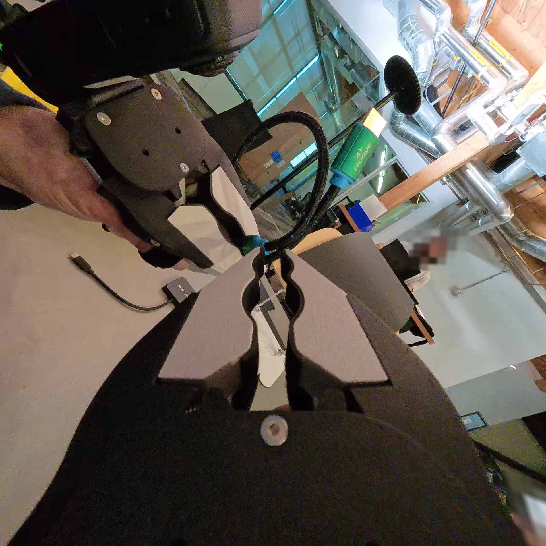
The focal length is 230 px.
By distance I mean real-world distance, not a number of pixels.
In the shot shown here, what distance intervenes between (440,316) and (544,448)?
3.674 metres

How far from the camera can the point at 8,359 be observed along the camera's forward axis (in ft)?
0.735

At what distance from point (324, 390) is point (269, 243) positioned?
4.47 inches

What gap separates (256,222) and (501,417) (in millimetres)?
6620

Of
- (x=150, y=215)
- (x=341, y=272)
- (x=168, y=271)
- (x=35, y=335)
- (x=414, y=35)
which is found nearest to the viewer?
(x=150, y=215)

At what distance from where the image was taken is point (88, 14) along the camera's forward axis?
7.8 cm

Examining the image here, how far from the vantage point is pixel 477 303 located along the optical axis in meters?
3.871

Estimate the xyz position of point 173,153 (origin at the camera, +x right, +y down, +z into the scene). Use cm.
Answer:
(-6.0, -7.2, 13.9)

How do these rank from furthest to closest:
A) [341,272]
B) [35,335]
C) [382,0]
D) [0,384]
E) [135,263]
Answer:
[382,0], [341,272], [135,263], [35,335], [0,384]

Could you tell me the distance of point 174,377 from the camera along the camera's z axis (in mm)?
64

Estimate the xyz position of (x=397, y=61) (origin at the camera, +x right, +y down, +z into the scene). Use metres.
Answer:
(0.838, -1.429, 1.546)

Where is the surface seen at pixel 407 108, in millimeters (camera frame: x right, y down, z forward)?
(1015, -1243, 1734)

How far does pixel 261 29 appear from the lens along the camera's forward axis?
14.581 feet

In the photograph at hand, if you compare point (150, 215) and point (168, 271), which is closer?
point (150, 215)

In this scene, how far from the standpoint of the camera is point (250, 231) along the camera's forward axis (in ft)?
0.607

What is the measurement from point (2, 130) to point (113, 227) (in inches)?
2.77

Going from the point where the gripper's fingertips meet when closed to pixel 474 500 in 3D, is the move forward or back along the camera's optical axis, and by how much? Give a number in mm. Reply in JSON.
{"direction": "back", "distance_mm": 109}

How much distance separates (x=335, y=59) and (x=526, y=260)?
4.830 metres

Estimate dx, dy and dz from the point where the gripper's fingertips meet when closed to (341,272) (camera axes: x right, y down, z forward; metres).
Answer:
(0.177, 0.013, 0.442)

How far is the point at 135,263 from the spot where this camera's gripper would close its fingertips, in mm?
361

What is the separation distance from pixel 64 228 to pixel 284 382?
22.02 inches

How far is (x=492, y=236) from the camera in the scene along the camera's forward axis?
139.44 inches

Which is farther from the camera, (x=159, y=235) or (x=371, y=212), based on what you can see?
(x=371, y=212)

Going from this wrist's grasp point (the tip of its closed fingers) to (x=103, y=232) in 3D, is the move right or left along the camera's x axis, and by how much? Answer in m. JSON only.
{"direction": "left", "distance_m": 0.291}

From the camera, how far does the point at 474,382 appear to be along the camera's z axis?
460.3cm

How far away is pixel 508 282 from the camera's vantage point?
12.206 feet

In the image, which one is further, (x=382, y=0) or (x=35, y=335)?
(x=382, y=0)
